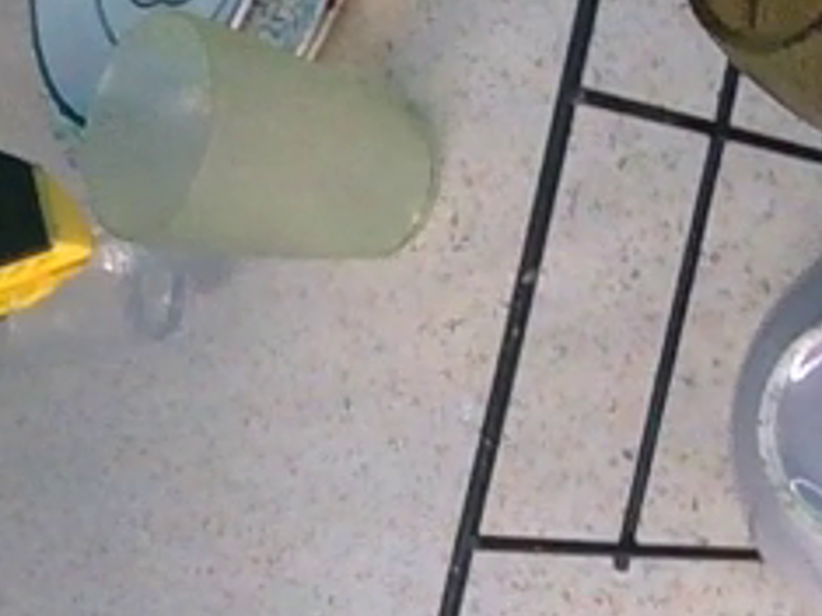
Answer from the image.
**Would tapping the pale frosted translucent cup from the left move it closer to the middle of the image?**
yes

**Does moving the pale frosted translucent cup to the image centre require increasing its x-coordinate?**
yes

